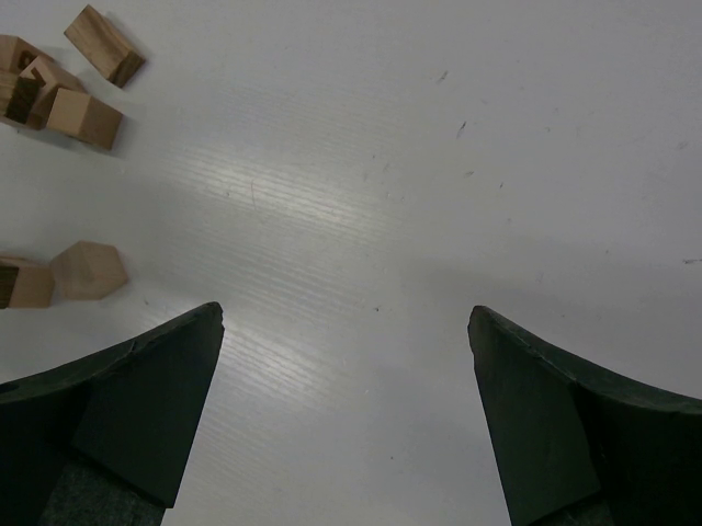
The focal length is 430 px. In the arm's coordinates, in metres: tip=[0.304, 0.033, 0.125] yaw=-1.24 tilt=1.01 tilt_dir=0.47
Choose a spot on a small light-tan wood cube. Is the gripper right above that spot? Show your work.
Small light-tan wood cube: pixel (89, 271)
Going straight down, the gripper lands at: (395, 312)
Error right in the image ≈ -0.195 m
Error up in the image ≈ 0.026 m
Image right, in the arm's axes = (cos(yaw), sin(yaw)) = (cos(-1.24), sin(-1.24)) = (0.325, -0.946)
Image up, in the arm's axes = (-sin(yaw), cos(yaw)) = (0.946, 0.325)
Move = error right × image right + error up × image up = -0.195 × (0.325, -0.946) + 0.026 × (0.946, 0.325) = (-0.039, 0.193) m
Target = tip + move = (0.304, 0.033) + (-0.039, 0.193) = (0.265, 0.226) m
Length of the move = √((-0.039)² + 0.193²) = 0.197 m
Lined up (within 0.02 m)? 0.197 ≥ 0.02, so no
